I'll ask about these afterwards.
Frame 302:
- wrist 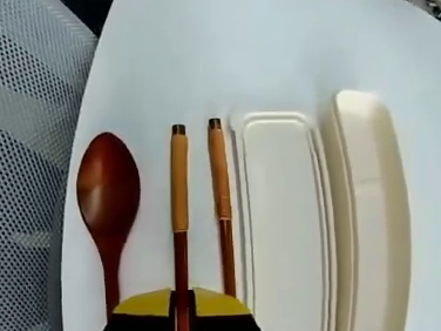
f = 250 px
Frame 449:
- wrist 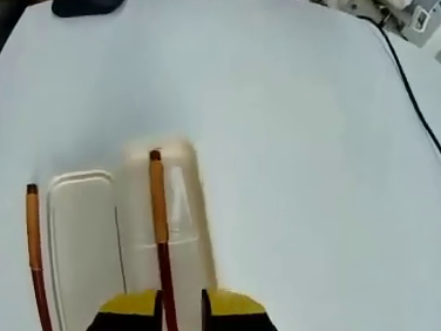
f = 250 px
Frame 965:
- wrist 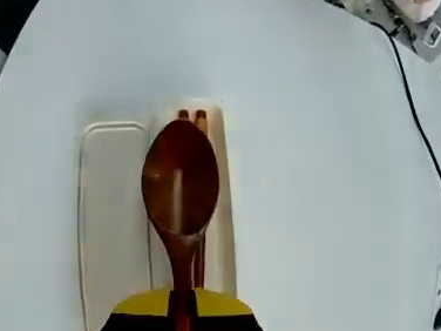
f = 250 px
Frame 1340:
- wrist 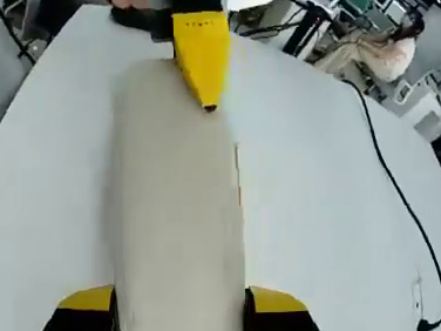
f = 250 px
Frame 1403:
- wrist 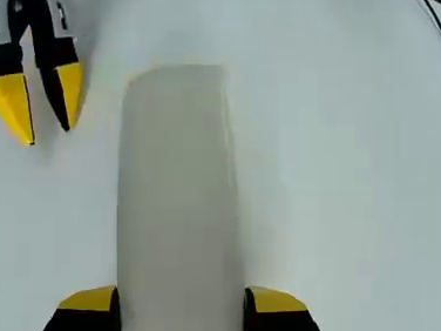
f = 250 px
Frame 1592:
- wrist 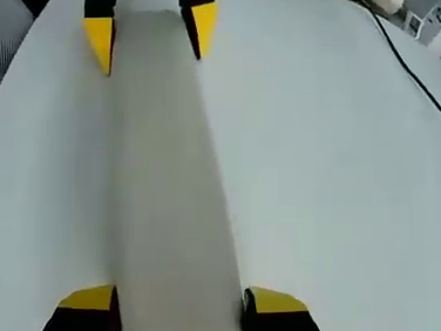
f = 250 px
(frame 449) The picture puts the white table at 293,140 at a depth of 20.3 cm.
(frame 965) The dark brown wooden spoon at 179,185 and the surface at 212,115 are 8.3 cm apart.
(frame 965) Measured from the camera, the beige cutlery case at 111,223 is 15.7 cm away.
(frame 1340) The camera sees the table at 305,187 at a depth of 27.2 cm.
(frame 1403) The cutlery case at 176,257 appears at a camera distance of 12.6 cm.
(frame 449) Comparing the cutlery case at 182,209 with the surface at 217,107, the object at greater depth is the surface at 217,107.
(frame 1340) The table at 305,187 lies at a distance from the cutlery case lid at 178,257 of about 21.2 cm.
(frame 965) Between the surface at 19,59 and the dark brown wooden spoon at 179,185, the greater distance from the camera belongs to the surface at 19,59.
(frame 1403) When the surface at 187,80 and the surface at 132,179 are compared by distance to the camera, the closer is the surface at 132,179.
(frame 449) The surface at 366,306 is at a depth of 16.0 cm.
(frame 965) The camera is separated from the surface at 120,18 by 21.7 cm.
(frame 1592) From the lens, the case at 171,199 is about 11.1 cm away.
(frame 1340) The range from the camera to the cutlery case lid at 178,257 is 9.3 cm.
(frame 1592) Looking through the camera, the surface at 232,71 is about 19.8 cm away.
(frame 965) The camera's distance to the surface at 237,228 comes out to 18.1 cm.
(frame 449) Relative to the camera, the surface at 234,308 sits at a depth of 8.8 cm.
